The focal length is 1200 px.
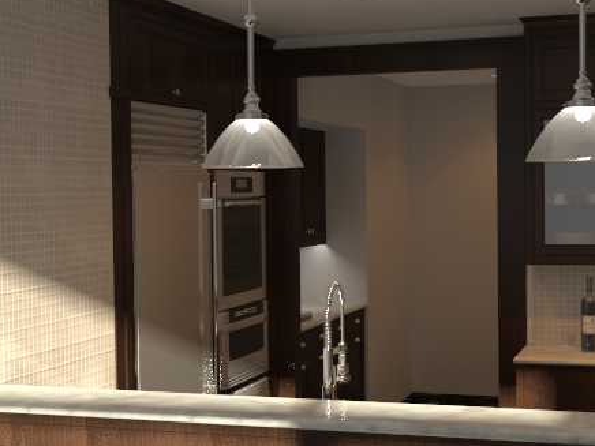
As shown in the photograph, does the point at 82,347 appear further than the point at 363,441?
Yes

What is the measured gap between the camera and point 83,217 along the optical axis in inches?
182

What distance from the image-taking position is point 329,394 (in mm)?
3837

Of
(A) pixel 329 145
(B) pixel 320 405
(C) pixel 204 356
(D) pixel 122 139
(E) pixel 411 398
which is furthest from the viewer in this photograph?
(E) pixel 411 398

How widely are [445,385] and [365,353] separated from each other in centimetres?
164

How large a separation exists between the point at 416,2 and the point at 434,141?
466cm

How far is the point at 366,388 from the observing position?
347 inches

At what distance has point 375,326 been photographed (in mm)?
9042

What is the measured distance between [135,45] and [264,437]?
7.29 feet

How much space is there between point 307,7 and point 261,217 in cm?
140

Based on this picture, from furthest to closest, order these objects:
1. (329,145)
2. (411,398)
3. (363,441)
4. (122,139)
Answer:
1. (411,398)
2. (329,145)
3. (122,139)
4. (363,441)

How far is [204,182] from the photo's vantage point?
19.1ft

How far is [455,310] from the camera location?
10186 millimetres

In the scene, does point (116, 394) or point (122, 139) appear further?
point (122, 139)

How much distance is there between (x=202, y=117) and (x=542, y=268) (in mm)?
2002

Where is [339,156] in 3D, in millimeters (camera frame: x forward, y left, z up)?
(8833, -301, 488)

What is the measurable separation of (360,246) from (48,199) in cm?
467

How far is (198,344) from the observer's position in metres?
5.74

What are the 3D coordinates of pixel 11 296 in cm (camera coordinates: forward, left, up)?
(409, 98, -25)

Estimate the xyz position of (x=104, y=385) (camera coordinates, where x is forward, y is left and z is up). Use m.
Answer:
(4.78, 0.77, -0.65)

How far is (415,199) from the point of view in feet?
33.6

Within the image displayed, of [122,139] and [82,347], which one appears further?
[122,139]

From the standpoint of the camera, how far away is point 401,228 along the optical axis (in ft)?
32.6
